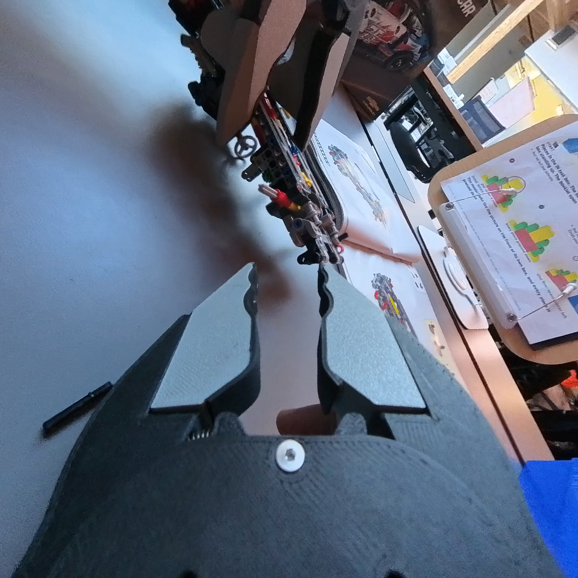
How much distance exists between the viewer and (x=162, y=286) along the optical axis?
5.67 inches

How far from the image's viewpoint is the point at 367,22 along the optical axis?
52.2 cm

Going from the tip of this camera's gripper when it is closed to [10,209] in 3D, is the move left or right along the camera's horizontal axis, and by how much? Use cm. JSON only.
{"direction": "left", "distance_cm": 13.2}

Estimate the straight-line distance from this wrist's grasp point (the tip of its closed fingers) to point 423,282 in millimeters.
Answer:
307

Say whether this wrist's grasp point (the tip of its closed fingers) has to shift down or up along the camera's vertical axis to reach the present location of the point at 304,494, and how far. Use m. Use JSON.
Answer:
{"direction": "down", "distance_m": 0.052}

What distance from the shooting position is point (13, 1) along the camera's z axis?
0.520ft

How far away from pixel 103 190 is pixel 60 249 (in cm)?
4.7

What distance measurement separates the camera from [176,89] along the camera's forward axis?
222mm

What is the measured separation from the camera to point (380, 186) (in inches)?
16.85

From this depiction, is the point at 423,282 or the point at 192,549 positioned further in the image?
the point at 423,282

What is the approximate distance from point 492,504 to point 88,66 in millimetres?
300

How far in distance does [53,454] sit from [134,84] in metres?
0.251

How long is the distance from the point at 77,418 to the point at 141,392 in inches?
2.56

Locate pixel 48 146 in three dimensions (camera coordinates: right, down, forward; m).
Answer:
(-0.136, -0.080, 0.136)

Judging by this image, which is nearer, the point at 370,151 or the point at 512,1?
the point at 370,151

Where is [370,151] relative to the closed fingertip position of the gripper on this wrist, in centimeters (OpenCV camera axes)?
(17.5, -27.9, 36.5)

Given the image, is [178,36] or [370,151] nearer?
[178,36]

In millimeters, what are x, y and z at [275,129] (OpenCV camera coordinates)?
(-10, -114, 173)

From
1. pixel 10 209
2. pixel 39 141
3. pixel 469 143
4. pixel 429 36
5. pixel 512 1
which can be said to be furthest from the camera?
pixel 512 1

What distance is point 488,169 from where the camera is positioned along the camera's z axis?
1.290 feet

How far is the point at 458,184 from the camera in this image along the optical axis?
1.324ft

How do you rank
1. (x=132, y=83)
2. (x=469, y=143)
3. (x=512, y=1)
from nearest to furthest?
(x=132, y=83), (x=469, y=143), (x=512, y=1)

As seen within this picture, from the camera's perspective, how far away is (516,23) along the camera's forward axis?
480.3 cm

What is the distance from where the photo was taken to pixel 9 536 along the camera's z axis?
3.17 inches

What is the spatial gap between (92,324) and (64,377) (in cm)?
2.4

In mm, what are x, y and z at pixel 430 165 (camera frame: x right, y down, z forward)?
(1320, -1152, 2255)

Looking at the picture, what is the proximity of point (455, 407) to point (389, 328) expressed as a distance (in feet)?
0.101
